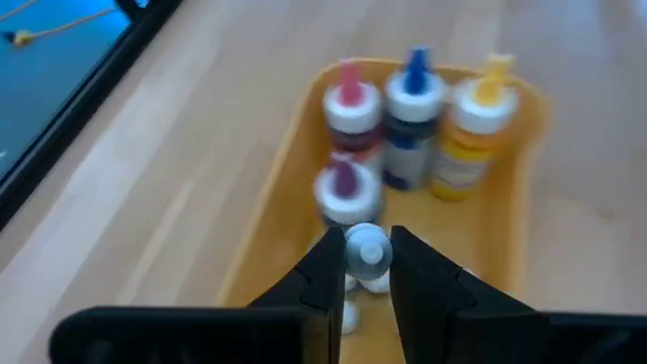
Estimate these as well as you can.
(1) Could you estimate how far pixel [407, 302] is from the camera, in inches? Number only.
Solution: 2.6
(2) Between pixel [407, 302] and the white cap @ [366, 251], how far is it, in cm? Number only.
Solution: 2.5
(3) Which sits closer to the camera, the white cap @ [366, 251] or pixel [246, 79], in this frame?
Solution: white cap @ [366, 251]
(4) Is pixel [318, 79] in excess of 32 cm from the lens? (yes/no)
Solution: no
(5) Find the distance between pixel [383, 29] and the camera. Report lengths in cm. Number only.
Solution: 34.6
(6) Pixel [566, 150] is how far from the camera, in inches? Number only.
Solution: 10.0
